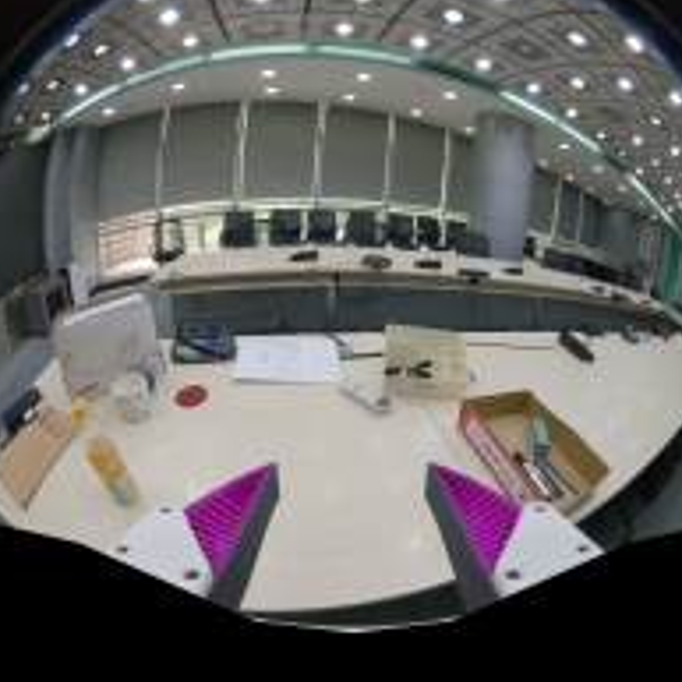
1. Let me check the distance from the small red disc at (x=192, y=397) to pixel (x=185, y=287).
138.3 centimeters
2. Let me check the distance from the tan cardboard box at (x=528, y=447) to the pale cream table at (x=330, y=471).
45.1 centimeters
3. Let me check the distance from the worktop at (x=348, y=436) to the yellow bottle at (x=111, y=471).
47.4 centimeters
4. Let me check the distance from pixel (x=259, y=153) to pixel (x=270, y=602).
558.8 centimeters
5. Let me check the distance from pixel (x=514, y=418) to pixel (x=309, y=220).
492.3 centimeters
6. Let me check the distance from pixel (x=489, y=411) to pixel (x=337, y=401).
36.9 centimeters
